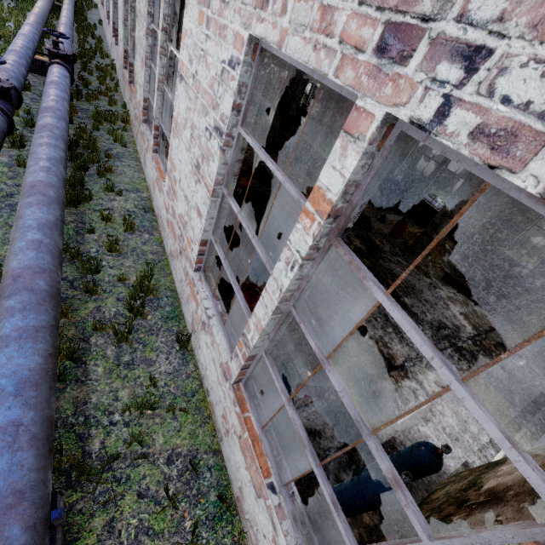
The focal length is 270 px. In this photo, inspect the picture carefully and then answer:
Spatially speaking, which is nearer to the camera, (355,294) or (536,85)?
(536,85)

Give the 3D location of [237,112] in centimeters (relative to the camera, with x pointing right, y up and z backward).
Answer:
(-39, 176, -300)

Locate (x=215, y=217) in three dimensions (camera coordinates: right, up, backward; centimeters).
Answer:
(-82, 78, -387)

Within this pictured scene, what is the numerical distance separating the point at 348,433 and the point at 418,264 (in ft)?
25.3

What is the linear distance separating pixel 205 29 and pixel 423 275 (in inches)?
371

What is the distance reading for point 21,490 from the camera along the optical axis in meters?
2.07

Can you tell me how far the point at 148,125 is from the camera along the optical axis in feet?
26.3

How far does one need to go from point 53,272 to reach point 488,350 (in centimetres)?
1019

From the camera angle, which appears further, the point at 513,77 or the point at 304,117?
the point at 304,117

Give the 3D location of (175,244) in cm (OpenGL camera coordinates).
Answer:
(-192, 55, -541)

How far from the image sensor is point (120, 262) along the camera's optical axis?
554 cm

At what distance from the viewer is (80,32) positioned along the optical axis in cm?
1723

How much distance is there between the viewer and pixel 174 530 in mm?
3092

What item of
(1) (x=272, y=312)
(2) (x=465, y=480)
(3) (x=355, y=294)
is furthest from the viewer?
(3) (x=355, y=294)

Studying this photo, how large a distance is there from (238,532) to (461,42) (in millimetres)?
4747

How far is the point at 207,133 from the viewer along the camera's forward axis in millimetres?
3602

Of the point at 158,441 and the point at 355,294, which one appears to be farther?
the point at 355,294

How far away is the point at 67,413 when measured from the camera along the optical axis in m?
3.51

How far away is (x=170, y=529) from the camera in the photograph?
10.1ft

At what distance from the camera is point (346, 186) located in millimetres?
1691

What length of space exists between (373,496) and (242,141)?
13.7 ft

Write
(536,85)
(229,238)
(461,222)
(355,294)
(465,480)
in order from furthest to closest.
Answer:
(461,222), (355,294), (229,238), (465,480), (536,85)

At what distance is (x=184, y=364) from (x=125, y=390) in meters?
0.89
